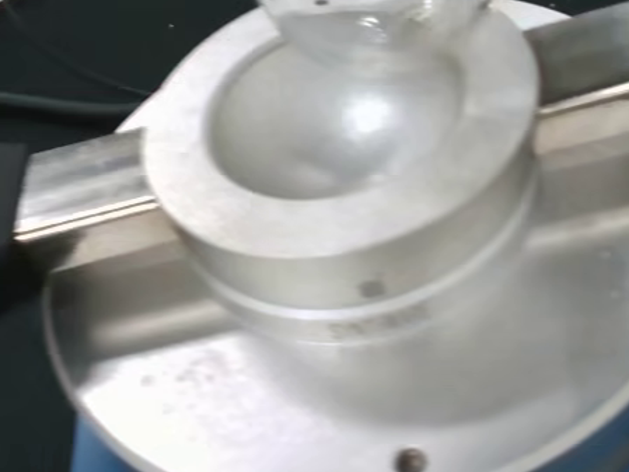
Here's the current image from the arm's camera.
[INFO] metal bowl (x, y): (342, 136)
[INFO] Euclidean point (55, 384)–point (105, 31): 20 centimetres
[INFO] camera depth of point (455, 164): 15 centimetres
